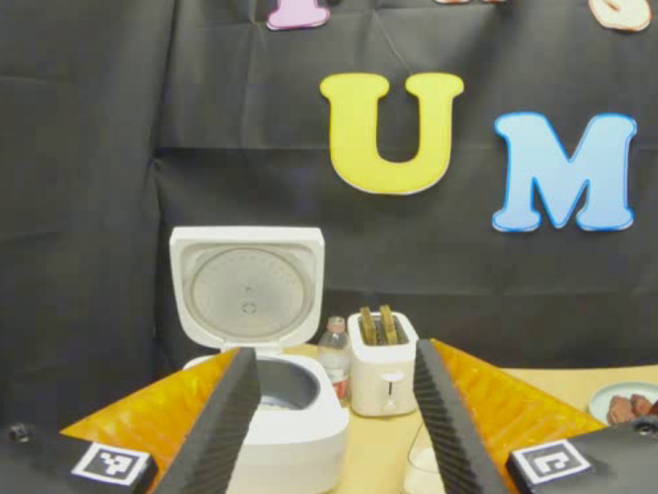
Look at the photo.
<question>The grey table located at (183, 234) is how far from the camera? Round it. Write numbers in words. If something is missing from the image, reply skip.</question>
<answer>skip</answer>
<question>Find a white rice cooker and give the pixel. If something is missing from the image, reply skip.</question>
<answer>(280, 423)</answer>
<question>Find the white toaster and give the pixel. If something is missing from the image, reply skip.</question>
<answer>(383, 363)</answer>
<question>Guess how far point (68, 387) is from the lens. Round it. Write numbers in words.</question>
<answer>ninety-four centimetres</answer>
